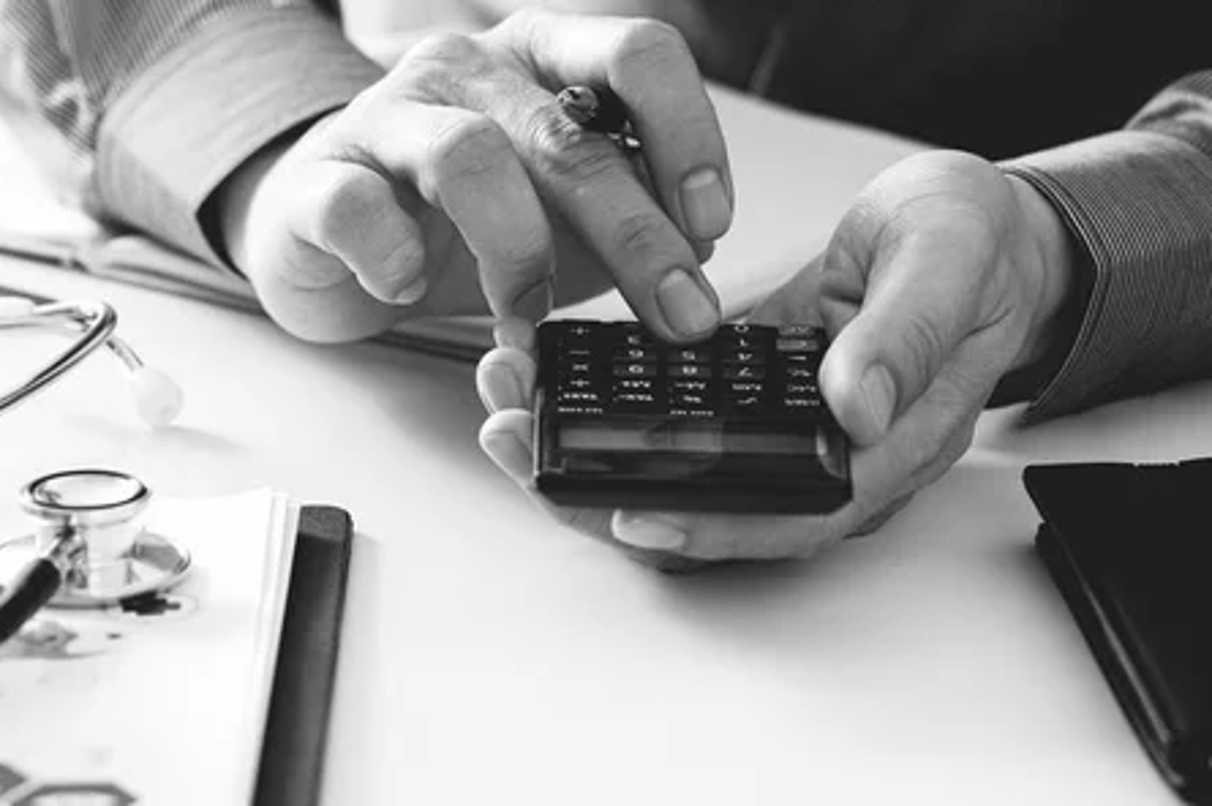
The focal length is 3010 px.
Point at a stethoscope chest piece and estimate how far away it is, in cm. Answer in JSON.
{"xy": [91, 540], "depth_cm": 73.7}
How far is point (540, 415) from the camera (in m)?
0.77
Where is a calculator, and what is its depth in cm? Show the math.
Position in the image: (687, 420)
Edges: (535, 404), (845, 437)
Span in pixels = √((845 - 535)² + (437 - 404)²) = 312 px
Real span ≈ 7.9 cm
Distance from the camera = focal length · real span / span in pixels = 3010 · 7.9 / 312 = 76.2 cm
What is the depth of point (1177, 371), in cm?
91.6
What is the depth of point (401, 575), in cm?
78.5
